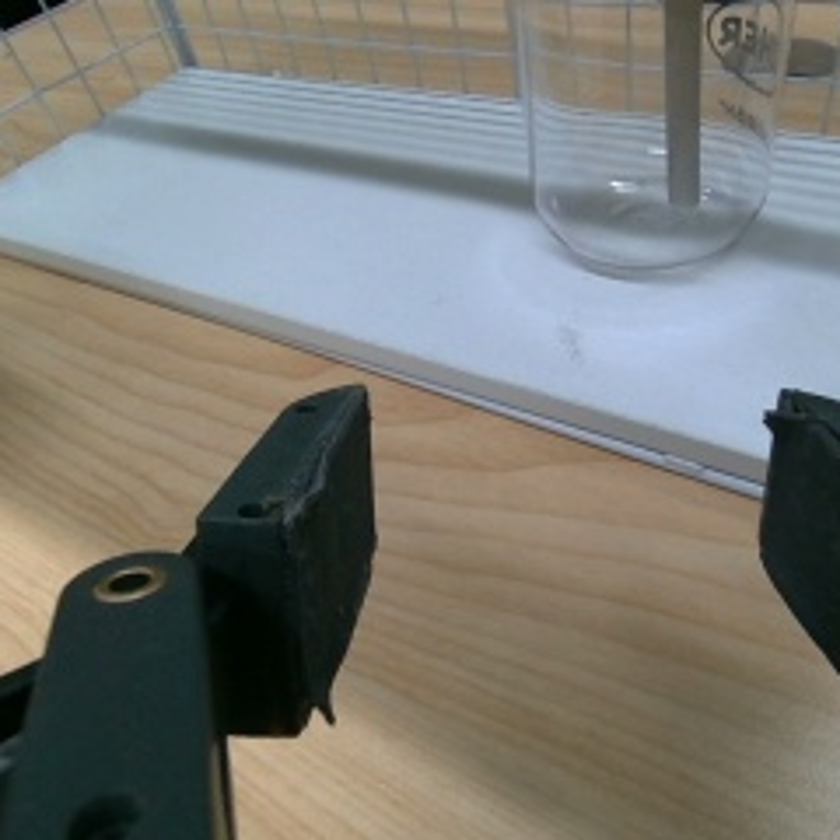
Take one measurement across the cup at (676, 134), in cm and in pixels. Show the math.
Actual span ≈ 6.6 cm
Opposite edges: (530, 134), (775, 134)
Span in pixels = 775 − 530 = 245 px
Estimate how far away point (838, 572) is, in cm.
8.6
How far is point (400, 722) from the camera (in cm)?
16.2
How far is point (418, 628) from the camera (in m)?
0.177
